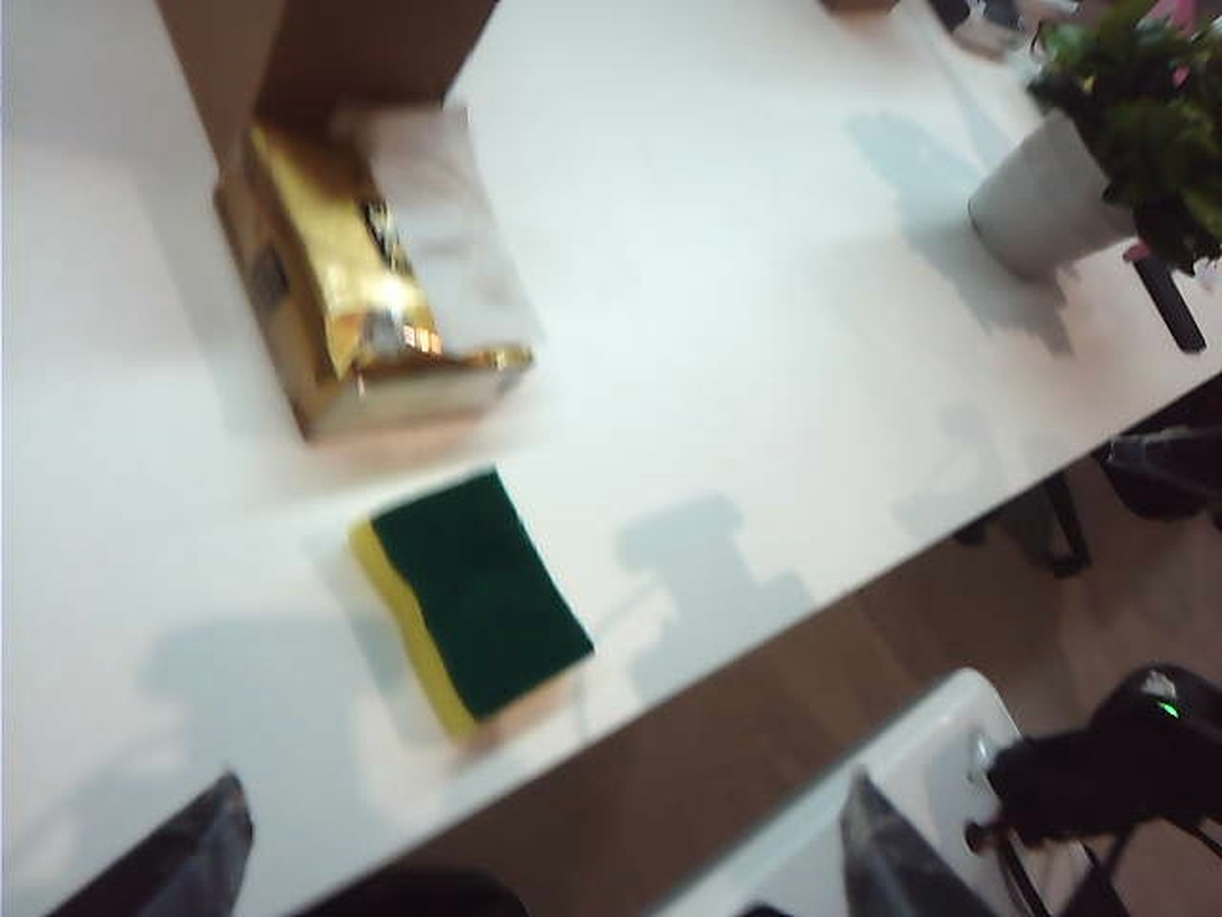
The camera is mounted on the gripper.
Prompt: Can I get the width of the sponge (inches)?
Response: 2.7 inches

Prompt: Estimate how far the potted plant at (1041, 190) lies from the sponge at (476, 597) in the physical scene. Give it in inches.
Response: 29.7 inches

